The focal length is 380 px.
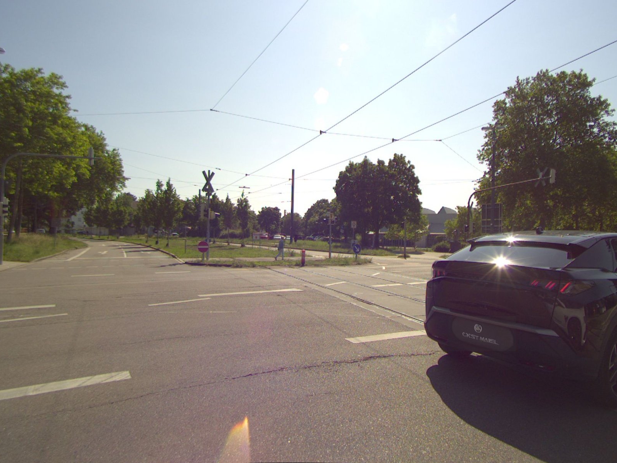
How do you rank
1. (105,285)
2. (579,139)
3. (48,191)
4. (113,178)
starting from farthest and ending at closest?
(113,178) → (48,191) → (579,139) → (105,285)

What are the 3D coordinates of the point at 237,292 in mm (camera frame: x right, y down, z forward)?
(-1732, 1423, 9132)

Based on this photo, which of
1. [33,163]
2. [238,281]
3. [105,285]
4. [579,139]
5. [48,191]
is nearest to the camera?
[105,285]

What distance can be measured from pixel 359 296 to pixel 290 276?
429 cm

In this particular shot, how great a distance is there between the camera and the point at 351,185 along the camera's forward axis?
167ft

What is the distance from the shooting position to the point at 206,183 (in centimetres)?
2263

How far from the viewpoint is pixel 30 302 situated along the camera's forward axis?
23.9 ft

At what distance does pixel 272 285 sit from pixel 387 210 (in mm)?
44923

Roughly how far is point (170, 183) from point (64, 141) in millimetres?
12037

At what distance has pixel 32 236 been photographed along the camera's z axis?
31.4 m

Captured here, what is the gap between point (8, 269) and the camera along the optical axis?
46.6 feet

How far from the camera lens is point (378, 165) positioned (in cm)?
5043

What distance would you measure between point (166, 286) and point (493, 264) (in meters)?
8.49

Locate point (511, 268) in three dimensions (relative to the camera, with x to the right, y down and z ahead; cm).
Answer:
(174, 31, 332)

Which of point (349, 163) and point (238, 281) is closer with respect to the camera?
point (238, 281)

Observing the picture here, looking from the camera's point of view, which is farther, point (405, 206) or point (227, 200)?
point (405, 206)

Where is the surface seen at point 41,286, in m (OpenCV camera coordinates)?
(-6.89, 1.37, 9.53)

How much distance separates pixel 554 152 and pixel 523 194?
8.99m

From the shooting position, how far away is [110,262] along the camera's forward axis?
17675mm

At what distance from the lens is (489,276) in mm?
3438

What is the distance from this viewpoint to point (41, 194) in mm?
44624

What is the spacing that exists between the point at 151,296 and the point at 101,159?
1975 inches

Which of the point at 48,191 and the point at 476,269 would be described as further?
the point at 48,191
